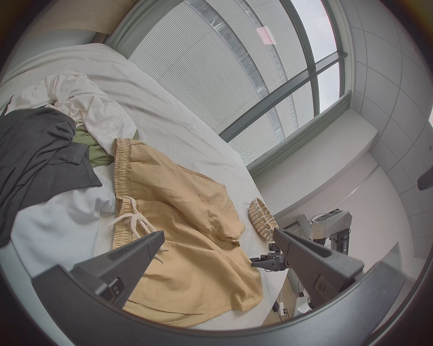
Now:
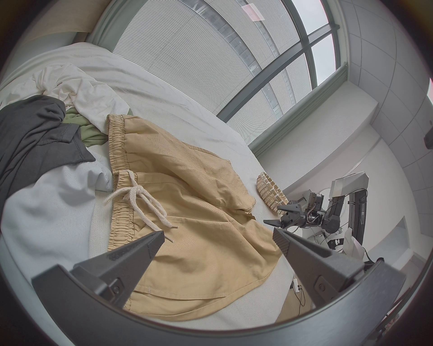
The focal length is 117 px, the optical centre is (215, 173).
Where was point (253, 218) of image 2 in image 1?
[239, 246]
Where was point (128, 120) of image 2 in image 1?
[134, 147]
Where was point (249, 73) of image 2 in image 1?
[256, 95]
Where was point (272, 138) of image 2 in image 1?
[270, 161]
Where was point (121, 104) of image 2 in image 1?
[129, 126]
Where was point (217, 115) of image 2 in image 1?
[220, 135]
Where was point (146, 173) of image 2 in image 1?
[146, 201]
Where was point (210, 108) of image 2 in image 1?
[214, 126]
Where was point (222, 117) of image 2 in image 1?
[225, 136]
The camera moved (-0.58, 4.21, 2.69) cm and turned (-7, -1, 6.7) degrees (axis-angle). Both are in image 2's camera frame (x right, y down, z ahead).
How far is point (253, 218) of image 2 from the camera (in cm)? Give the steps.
In image 1: (239, 246)
Lens distortion: too large to triangulate
Depth by eye ≈ 34.9 cm
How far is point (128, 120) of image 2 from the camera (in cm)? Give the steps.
In image 1: (134, 147)
Lens distortion: too large to triangulate
Depth by eye ≈ 18.0 cm
